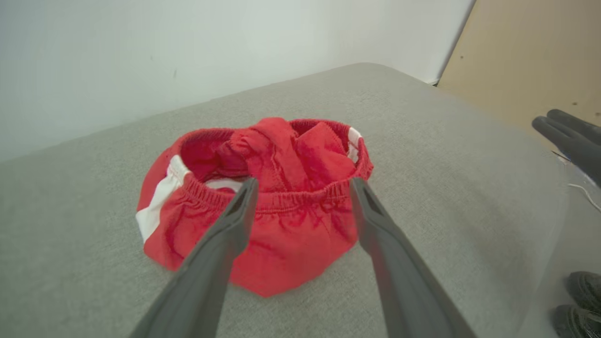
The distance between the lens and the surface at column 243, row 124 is 13.2 inches.
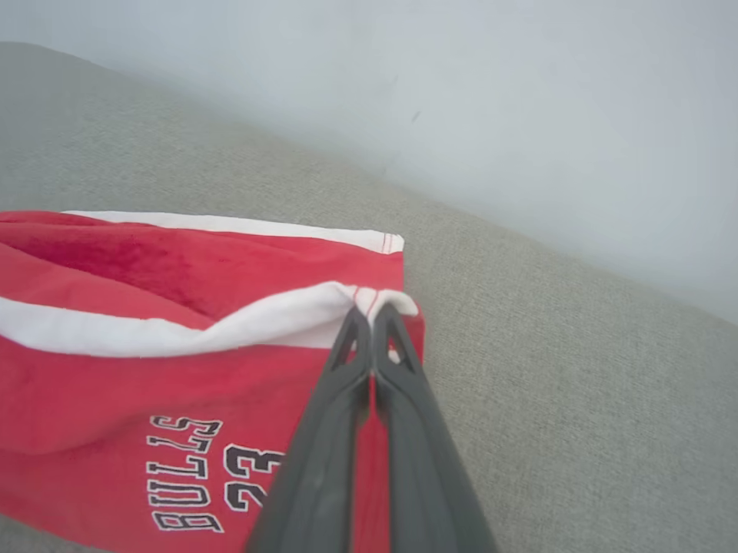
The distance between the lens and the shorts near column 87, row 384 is 6.2 inches.
